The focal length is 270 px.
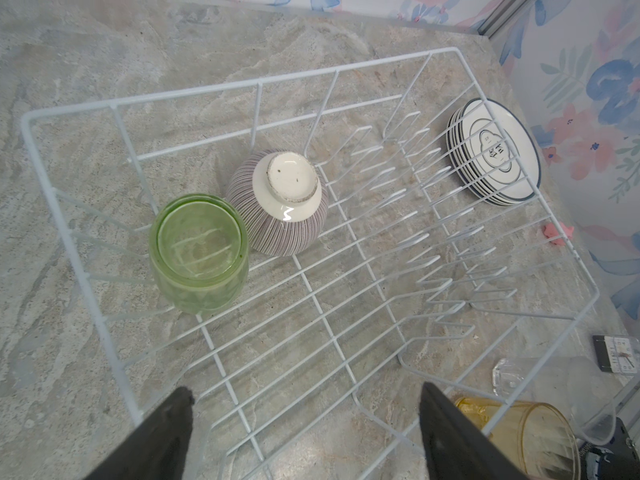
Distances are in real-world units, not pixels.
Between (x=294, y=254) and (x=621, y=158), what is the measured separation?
0.669 m

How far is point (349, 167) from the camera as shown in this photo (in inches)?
15.34

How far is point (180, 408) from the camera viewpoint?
0.080 meters

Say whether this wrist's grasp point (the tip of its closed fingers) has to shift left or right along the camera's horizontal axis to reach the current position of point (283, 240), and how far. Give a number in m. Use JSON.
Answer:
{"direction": "left", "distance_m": 0.029}

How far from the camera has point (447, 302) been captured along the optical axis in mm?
387

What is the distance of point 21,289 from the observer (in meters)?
0.211

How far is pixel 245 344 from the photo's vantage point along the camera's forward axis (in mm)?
272

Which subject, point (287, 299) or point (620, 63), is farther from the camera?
point (620, 63)

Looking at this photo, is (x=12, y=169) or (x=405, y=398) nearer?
(x=12, y=169)

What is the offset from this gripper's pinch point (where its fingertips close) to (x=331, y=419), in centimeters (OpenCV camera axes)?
(1.8, 12.6, 19.3)

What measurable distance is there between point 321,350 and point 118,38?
413 mm

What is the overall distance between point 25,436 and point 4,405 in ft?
0.091

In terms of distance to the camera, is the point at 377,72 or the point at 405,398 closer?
the point at 405,398

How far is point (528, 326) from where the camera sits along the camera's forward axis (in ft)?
1.467

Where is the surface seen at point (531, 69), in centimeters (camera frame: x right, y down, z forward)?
(46.7, -35.3, 64.2)

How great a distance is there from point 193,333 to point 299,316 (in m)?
0.111

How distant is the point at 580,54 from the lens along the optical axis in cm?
57.5

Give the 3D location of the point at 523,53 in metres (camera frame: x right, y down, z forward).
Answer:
(0.454, -0.391, 0.648)

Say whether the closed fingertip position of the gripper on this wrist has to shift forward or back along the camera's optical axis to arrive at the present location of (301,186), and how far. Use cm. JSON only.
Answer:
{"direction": "forward", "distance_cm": 16.2}

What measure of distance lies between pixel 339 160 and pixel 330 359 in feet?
0.809

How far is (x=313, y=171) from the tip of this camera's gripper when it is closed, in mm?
201

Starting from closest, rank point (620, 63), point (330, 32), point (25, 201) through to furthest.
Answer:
1. point (25, 201)
2. point (330, 32)
3. point (620, 63)

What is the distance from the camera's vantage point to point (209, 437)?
9.37 inches

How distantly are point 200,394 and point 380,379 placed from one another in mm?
200

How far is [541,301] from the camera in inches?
18.75

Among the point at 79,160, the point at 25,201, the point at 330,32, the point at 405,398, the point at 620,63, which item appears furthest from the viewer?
the point at 620,63

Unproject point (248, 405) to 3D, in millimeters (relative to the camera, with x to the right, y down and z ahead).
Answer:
(-72, 152, 258)
